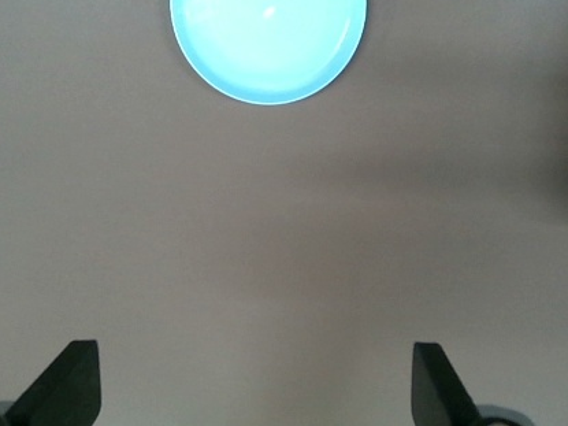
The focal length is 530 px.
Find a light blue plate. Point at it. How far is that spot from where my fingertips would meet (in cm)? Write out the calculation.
Where the fingertips would meet: pixel (255, 372), depth ≈ 16.4 cm
Light blue plate: pixel (267, 0), depth ≈ 51.0 cm
Ahead = object depth - fingertip depth = 51.0 - 16.4 = 34.6 cm
Right of the fingertips ≈ -1.0 cm
Down from the fingertips ≈ -22.6 cm
Straight-line distance = sqrt(ahead^2 + right^2 + down^2) = sqrt(34.6^2 + (-1.0)^2 + (-22.6)^2) = 41.3 cm
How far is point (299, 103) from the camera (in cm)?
54.5
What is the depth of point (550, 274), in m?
0.602
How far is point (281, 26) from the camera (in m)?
0.517
